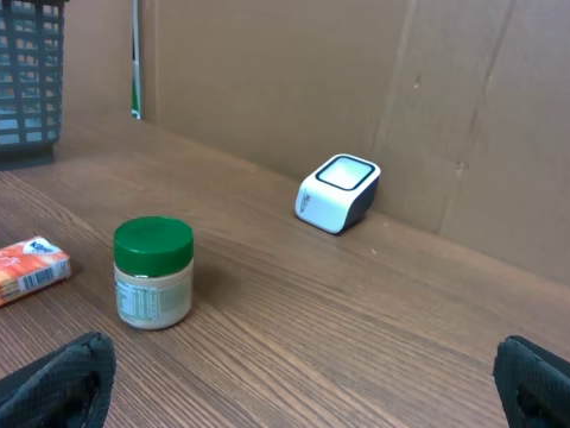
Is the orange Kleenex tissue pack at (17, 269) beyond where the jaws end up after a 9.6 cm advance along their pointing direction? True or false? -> true
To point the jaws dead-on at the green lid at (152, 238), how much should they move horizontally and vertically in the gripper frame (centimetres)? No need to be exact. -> To line the gripper up with the green lid at (152, 238) in its own frame, it should move 14 cm to the left and 9 cm down.
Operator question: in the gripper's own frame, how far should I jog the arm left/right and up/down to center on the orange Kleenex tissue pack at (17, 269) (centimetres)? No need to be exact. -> Move 28 cm to the left and 12 cm down.
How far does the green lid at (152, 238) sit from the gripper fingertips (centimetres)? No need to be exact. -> 27 cm in a straight line.
